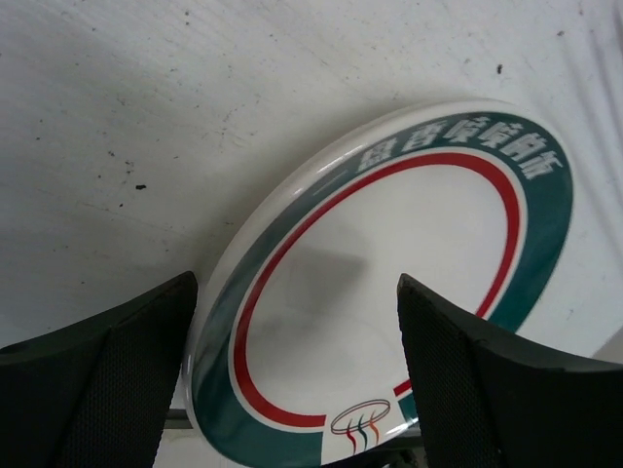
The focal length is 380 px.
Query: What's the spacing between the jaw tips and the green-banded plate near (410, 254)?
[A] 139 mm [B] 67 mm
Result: B
